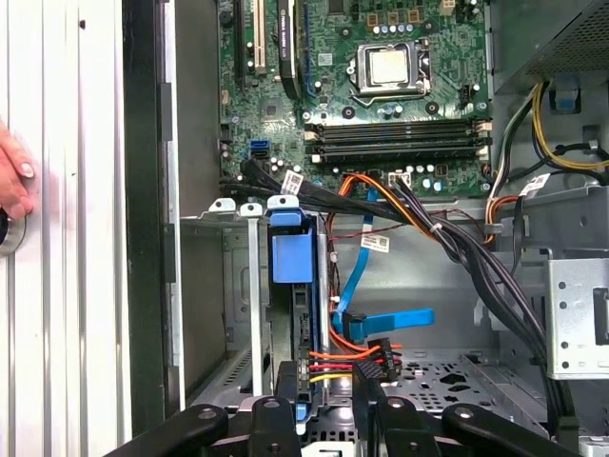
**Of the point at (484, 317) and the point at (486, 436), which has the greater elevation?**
The point at (486, 436).

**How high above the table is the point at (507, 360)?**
2.9 cm.

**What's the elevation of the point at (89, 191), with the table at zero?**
0.0 cm.

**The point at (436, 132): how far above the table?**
2.7 cm.

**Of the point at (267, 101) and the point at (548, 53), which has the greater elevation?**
The point at (548, 53).

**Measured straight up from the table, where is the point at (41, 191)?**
0.0 cm.

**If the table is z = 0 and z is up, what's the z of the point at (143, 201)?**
17.8 cm.

